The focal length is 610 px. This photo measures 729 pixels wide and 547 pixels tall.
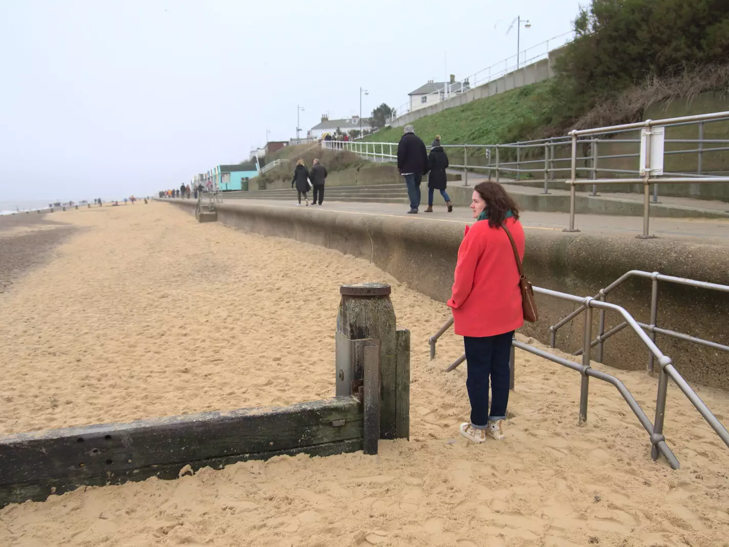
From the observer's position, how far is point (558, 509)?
10.5 ft

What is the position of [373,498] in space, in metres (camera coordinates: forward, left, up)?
(3.39, -0.05, -1.25)

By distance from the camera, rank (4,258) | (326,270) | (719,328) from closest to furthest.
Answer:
(719,328), (326,270), (4,258)

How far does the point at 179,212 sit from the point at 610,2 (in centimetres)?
3174

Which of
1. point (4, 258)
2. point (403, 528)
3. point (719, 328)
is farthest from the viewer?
point (4, 258)

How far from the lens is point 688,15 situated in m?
13.6

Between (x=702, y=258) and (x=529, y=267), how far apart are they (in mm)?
2086

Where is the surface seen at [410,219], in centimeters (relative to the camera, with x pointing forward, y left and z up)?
(963, -72, 84)

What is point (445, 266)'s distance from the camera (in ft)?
27.7

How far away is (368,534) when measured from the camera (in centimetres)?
305

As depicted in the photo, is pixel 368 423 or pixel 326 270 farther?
pixel 326 270

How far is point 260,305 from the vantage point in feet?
30.3

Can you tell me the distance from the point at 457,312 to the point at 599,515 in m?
1.37

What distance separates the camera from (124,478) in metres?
3.44

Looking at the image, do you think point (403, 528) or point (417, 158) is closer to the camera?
point (403, 528)

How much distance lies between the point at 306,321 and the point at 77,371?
2.88 metres

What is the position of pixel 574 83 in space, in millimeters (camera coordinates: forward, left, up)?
(16633, -5699, 5159)

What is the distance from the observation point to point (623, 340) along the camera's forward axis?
18.1ft

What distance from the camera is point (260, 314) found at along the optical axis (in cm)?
870

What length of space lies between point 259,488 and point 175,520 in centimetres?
48

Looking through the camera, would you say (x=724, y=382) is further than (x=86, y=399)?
No

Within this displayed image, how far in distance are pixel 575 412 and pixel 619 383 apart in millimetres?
772

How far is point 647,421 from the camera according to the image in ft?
12.2
